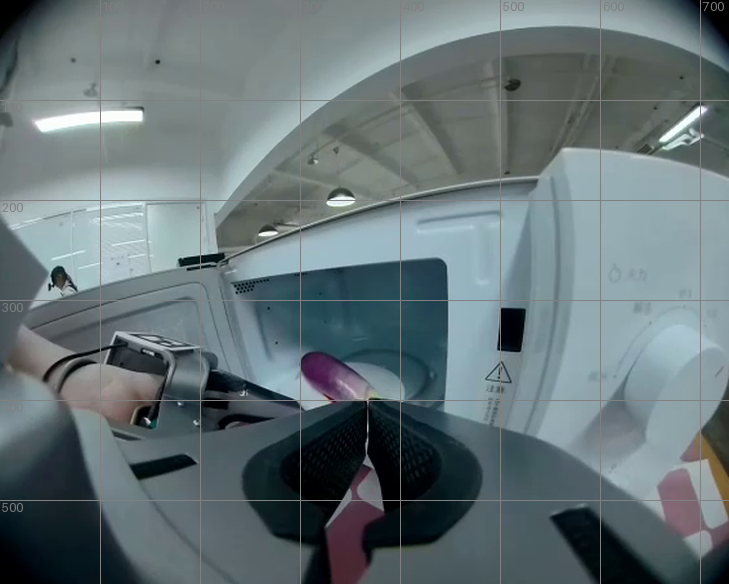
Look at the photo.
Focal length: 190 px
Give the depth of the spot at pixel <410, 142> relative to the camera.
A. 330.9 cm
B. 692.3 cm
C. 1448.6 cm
A
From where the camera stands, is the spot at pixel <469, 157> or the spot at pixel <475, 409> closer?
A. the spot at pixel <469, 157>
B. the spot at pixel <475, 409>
B
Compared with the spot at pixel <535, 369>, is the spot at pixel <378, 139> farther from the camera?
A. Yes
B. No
A
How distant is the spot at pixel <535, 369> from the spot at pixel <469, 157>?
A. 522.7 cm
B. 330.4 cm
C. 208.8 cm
A
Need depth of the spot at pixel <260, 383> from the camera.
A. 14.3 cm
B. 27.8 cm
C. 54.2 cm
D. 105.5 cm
B
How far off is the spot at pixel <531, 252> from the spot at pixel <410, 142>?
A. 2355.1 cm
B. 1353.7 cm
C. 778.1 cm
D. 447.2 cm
D
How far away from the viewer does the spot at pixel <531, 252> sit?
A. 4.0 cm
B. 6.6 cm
B
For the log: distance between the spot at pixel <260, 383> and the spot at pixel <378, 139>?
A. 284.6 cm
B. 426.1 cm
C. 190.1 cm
B
